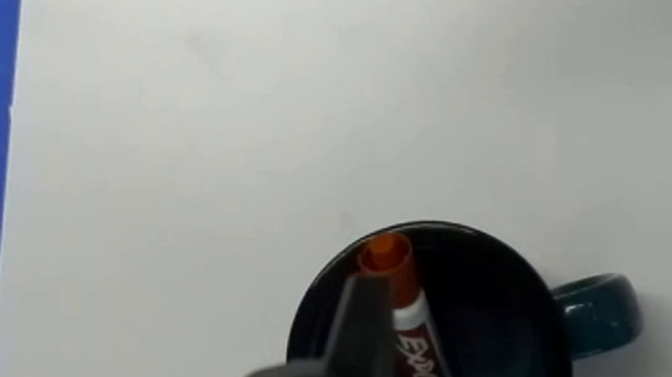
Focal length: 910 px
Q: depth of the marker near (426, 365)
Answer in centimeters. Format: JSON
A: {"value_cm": 34.0}
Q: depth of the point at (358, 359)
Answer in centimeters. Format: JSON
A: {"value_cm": 12.8}
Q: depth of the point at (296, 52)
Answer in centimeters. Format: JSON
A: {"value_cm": 42.9}
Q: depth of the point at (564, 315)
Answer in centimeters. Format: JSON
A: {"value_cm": 32.1}
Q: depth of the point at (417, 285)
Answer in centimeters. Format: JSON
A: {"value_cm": 31.9}
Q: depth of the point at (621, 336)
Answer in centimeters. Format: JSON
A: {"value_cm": 32.2}
